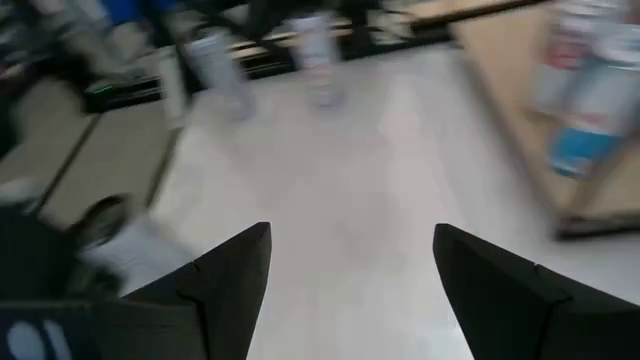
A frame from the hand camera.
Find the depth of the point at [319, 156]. roughly 49.2 cm
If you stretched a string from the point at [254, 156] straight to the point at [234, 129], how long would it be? roughly 9.1 cm
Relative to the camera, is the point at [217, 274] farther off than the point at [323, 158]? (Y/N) N
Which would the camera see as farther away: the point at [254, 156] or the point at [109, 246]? the point at [254, 156]
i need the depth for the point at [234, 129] roughly 58.0 cm
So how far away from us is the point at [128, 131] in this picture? roughly 68.1 cm
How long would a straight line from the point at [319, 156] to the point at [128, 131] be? roughly 45.5 cm
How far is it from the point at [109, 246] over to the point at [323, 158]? roughly 30.1 cm
